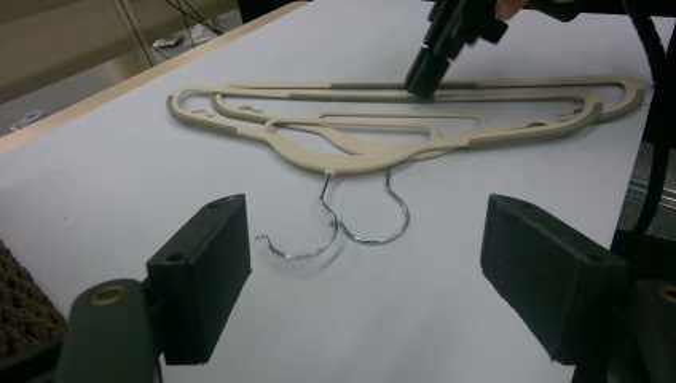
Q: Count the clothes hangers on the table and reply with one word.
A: Two
Q: How far back from point (224, 366) is point (463, 67) along the optical axis?
A: 20.3cm
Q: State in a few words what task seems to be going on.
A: Picking up clothes hangers
Q: Would you say point (5, 179) is behind point (593, 307), depth-wise, from the camera's view?
A: Yes
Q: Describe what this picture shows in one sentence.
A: Two cream plastic hangers with grey-green ridged strips and metal hooks lie overlapping on a white table, with dark gripper jaws in the foreground and another black device held above them.
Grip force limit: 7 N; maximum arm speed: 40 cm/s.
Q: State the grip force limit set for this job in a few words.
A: 7 N
